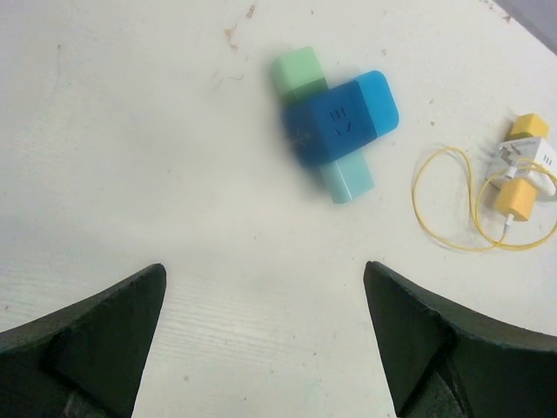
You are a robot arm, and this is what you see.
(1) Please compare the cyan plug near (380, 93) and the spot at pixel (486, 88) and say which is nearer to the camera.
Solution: the cyan plug near (380, 93)
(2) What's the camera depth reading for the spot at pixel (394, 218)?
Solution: approx. 40.4 centimeters
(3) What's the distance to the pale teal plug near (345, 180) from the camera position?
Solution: approx. 31.6 centimeters
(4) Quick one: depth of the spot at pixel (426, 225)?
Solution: approx. 42.5 centimeters
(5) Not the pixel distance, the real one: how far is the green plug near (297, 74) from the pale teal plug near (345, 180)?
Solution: approx. 10.6 centimeters
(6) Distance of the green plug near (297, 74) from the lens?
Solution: approx. 30.7 centimeters
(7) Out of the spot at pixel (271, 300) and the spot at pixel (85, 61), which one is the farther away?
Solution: the spot at pixel (271, 300)
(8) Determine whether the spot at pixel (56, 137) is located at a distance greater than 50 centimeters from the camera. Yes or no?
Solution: no
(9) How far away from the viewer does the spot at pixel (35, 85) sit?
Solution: approx. 25.7 centimeters
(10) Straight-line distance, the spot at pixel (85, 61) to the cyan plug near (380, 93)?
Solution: approx. 27.0 centimeters
